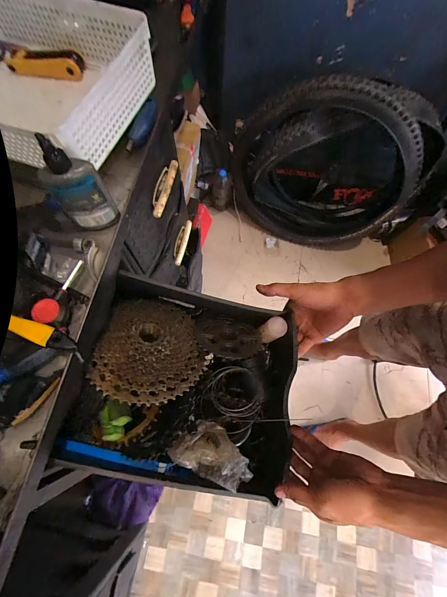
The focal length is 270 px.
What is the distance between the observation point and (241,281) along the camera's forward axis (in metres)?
1.295

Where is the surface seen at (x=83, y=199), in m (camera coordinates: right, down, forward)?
(-0.172, -0.121, 0.332)

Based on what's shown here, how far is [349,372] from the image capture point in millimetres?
1174

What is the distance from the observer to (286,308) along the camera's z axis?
472 mm

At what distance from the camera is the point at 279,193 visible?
1.323 meters

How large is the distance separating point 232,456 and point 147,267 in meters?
0.423

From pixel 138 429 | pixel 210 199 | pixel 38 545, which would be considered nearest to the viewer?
pixel 138 429

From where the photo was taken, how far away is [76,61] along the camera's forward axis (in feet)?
1.471

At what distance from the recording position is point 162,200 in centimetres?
53.5

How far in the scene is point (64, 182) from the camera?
302mm

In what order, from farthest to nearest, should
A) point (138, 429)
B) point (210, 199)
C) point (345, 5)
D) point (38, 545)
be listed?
point (210, 199) > point (345, 5) > point (38, 545) > point (138, 429)

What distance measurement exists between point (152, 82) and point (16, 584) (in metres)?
1.152

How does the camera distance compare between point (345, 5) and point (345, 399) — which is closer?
point (345, 5)

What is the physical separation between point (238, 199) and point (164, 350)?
1.029 m

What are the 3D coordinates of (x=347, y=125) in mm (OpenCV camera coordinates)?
(428, -598, 940)

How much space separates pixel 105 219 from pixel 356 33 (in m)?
1.069

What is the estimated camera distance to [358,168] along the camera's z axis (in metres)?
1.195

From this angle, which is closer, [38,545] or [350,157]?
[38,545]

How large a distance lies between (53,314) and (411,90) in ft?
4.087

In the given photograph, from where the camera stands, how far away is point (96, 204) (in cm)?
34.7

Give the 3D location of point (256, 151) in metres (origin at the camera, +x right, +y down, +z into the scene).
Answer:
(0.150, -0.664, 1.226)

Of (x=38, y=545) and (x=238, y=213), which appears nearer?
(x=38, y=545)

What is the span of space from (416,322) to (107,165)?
651 millimetres
